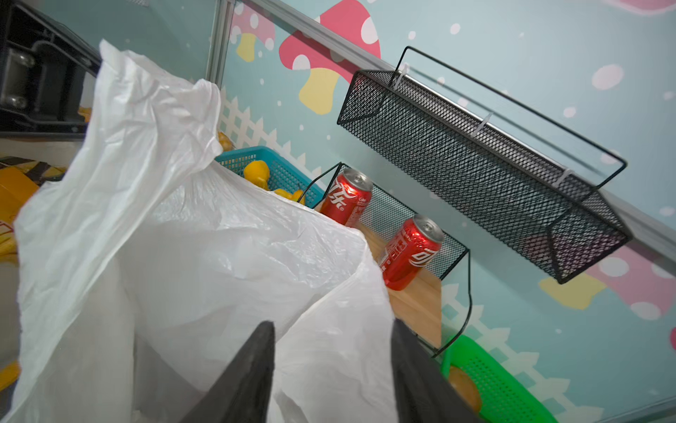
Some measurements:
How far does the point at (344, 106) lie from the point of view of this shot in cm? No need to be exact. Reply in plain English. Estimated at 37cm.
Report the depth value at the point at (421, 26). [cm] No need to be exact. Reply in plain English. The point at (421, 26) sits about 45cm away.
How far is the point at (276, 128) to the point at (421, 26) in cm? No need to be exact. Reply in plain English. Just about 42cm.
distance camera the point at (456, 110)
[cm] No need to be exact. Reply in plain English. Roughly 41cm from the viewpoint.
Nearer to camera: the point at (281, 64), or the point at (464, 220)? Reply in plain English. The point at (464, 220) is the nearer one.
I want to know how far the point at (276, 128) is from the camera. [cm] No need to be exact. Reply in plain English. Estimated at 69cm.
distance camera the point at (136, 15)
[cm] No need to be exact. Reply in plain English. Roughly 54cm.
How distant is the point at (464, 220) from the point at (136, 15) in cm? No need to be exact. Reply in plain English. About 85cm.
